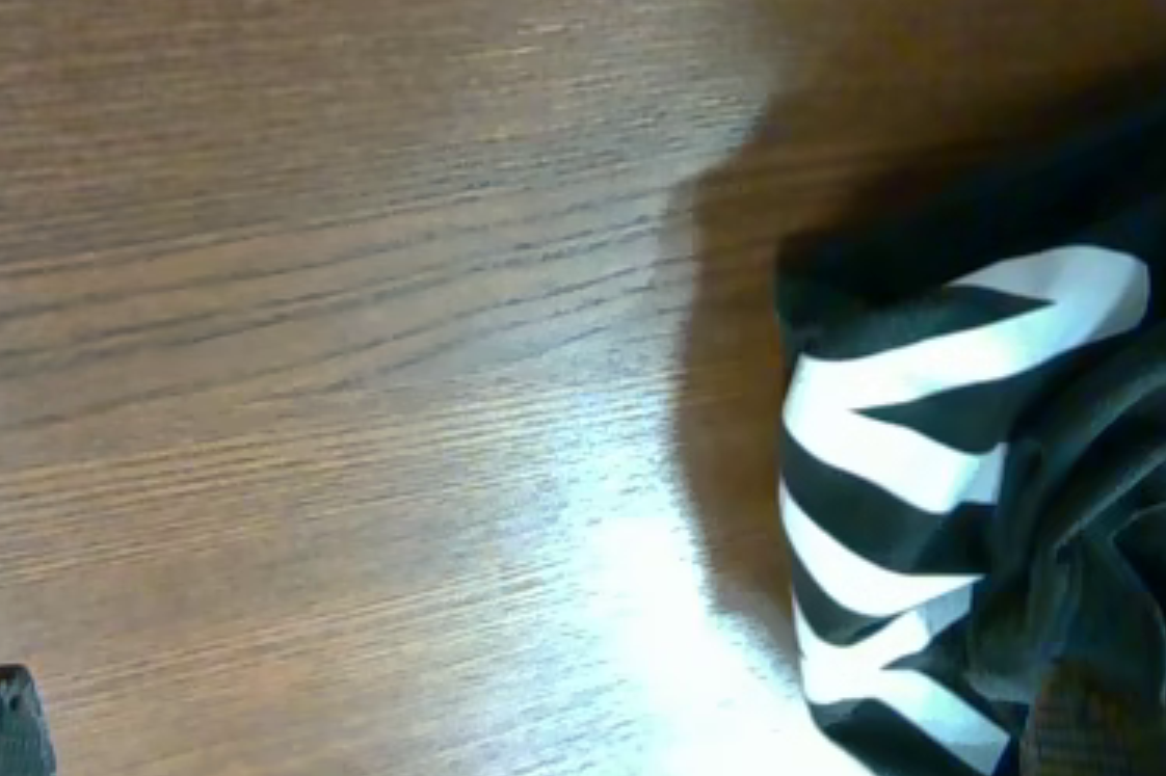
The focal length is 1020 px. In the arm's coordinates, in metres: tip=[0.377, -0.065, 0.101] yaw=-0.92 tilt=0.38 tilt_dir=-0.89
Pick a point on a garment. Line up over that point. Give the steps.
Garment: pixel (1161, 428)
Spot straight below the gripper: (316, 291)
Error right in the image ≈ 0.152 m
Error up in the image ≈ -0.025 m
Image right, in the arm's axes = (cos(yaw), sin(yaw)) = (cos(-0.92), sin(-0.92)) = (0.606, -0.796)
Image up, in the arm's axes = (-sin(yaw), cos(yaw)) = (0.796, 0.606)
Move = error right × image right + error up × image up = 0.152 × (0.606, -0.796) + (-0.025) × (0.796, 0.606) = (0.072, -0.136) m
Target = tip + move = (0.377, -0.065) + (0.072, -0.136) = (0.449, -0.201) m
Distance to move = √(0.072² + (-0.136)²) = 0.154 m
Lined up to begin with (within 0.02 m)? 0.154 ≥ 0.02, so no
